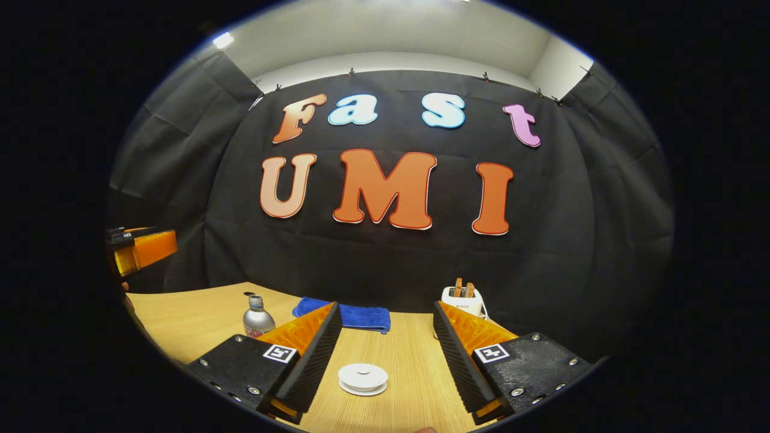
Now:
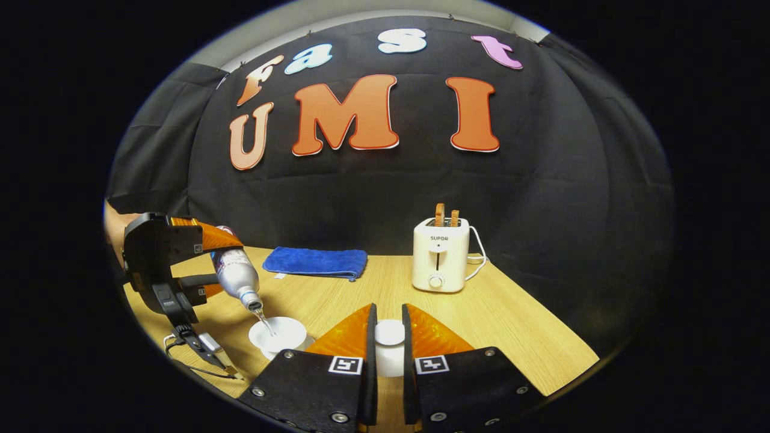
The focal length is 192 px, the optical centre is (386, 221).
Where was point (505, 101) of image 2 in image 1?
[519, 185]
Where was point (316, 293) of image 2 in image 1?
[355, 345]
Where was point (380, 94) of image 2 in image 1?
[421, 176]
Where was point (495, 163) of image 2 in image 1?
[502, 243]
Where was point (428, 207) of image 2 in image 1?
[444, 278]
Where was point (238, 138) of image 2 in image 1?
[272, 181]
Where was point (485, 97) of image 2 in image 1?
[505, 183]
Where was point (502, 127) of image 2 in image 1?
[513, 212]
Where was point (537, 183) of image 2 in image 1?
[533, 257]
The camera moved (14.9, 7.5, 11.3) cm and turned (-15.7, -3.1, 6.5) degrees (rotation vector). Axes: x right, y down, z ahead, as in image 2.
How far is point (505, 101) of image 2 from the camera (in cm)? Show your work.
Same point in image 1: (519, 185)
Lens distortion: too large to triangulate
Estimated depth ≈ 42.2 cm
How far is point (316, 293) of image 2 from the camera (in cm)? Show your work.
Same point in image 1: (355, 345)
Lens distortion: too large to triangulate
Estimated depth ≈ 42.2 cm
